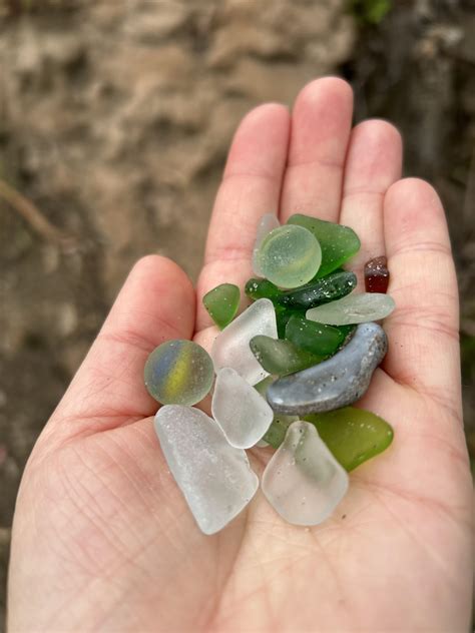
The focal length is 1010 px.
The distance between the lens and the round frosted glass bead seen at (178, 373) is 0.24 m.
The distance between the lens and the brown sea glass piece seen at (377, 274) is 0.26 m.
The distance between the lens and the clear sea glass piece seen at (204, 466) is 0.23 m.
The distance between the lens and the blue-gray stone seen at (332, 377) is 0.23 m.
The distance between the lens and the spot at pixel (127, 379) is 0.24 m.
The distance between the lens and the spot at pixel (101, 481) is 0.21 m.
